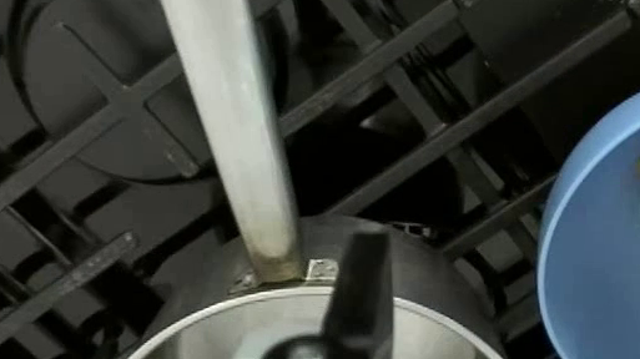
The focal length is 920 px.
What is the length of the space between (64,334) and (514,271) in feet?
0.798

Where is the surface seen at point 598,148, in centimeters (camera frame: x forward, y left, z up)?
(35.4, -11.1, 1.2)

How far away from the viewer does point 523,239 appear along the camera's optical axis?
45.4 centimetres

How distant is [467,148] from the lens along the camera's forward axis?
17.19 inches

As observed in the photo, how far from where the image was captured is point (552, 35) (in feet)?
1.414

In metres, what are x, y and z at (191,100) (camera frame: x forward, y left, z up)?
(0.453, 0.060, 0.038)

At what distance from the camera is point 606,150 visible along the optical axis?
13.78 inches

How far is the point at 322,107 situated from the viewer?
1.384ft

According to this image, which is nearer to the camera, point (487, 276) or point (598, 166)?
point (598, 166)

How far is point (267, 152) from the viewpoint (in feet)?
1.077

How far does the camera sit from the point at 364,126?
1.475 feet

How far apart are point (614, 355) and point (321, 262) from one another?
0.145m

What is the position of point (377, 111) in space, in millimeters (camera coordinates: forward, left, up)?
(445, -28, 33)

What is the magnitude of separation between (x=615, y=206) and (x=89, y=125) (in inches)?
9.55

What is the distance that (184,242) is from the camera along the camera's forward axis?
49.4 cm

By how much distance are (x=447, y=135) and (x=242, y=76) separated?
14.4 cm

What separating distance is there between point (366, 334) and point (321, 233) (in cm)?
28.0

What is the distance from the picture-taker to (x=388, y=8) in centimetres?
42.2

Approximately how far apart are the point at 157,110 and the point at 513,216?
0.589 ft
